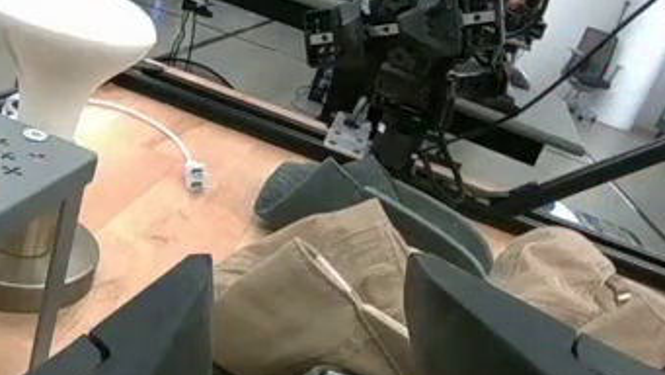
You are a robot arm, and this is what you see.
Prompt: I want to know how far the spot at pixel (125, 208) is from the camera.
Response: 19.0 inches.

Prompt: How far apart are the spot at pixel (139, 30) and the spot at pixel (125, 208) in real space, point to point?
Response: 7.7 inches.

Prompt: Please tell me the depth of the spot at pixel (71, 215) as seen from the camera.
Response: 9.3 inches.

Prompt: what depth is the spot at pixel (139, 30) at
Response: 12.8 inches.

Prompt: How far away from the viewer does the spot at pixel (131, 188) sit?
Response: 20.4 inches.

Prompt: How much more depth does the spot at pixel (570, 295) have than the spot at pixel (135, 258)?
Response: 4.9 inches.

